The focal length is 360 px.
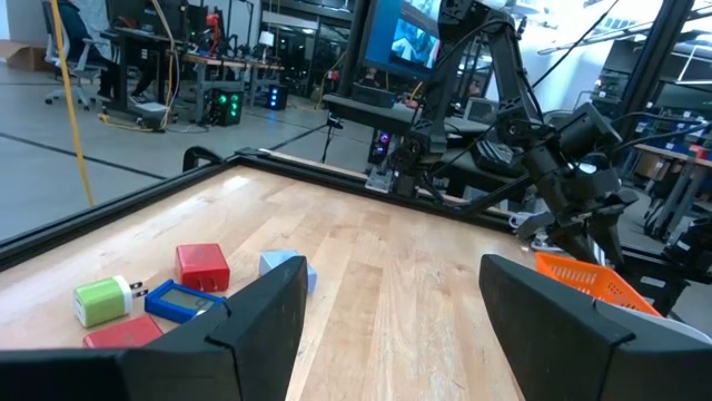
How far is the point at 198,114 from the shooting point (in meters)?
4.251

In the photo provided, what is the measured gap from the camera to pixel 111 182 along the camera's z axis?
2507 mm

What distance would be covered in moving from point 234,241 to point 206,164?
0.293 meters

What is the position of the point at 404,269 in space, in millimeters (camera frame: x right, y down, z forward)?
(64, 91, 509)

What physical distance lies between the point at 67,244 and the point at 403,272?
40.0 cm

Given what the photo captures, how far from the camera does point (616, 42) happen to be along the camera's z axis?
3491 mm

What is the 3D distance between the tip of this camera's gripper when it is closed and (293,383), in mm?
228

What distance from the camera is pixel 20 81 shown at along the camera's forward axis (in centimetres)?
434.0

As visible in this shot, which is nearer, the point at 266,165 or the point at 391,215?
the point at 391,215

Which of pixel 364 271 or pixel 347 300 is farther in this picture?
pixel 364 271

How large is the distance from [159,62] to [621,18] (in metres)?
4.594

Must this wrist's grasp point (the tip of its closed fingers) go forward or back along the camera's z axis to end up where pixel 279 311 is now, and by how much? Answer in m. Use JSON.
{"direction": "back", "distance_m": 0.030}

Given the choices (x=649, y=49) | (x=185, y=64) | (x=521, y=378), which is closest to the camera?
(x=521, y=378)

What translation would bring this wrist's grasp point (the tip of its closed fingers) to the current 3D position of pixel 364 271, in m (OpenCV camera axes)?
(-0.003, 0.069, 0.369)

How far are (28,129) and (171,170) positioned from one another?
4.581ft

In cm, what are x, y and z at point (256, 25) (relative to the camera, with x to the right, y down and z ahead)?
(-131.0, -229.3, 457.7)

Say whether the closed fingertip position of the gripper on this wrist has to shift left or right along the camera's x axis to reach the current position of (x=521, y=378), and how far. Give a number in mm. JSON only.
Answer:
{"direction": "right", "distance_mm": 29}

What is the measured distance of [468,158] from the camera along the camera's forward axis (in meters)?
1.060

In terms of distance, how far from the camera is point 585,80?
3.759 meters

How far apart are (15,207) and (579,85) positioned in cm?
480.8

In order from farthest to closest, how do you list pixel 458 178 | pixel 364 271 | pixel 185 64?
pixel 185 64 → pixel 458 178 → pixel 364 271

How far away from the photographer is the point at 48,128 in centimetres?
324.1

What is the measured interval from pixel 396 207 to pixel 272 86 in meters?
4.566

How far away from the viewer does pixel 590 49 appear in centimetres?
370.4

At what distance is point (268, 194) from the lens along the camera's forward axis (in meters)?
0.659

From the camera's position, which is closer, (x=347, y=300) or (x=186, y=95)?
(x=347, y=300)

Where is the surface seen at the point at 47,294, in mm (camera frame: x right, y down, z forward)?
(-280, 81, 320)
